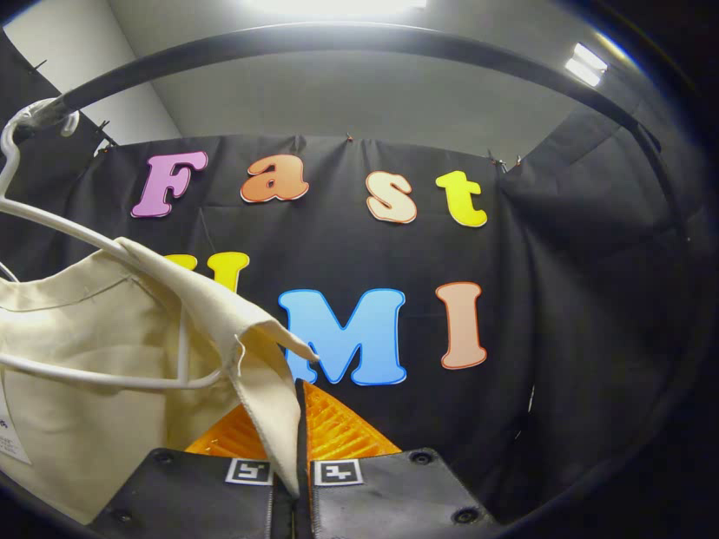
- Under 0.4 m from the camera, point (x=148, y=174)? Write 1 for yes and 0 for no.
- 0
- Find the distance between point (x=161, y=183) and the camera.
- 77.4 cm
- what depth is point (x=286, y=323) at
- 68.2 cm
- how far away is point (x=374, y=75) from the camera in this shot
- 176.1 cm
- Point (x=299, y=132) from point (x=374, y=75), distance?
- 99.5 cm
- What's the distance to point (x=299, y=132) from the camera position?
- 233.8 cm
